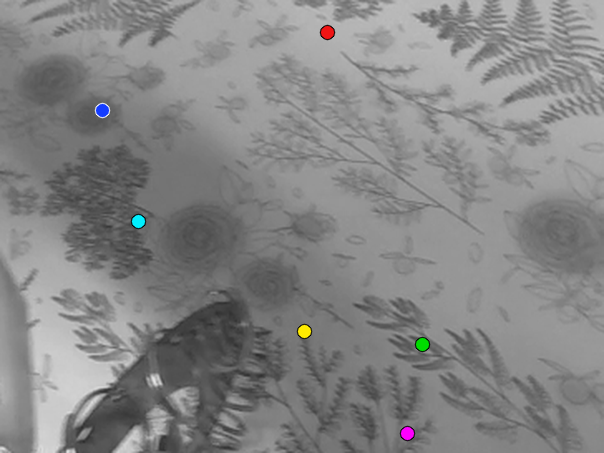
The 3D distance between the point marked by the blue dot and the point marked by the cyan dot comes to 8.1 cm.
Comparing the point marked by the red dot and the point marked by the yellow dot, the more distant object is the point marked by the red dot.
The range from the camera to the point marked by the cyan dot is 32.4 cm.
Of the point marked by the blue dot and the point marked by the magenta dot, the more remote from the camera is the point marked by the blue dot.
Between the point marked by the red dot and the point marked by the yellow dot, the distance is 19.3 cm.
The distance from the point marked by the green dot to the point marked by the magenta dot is 4.1 cm.
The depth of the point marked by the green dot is 28.8 cm.
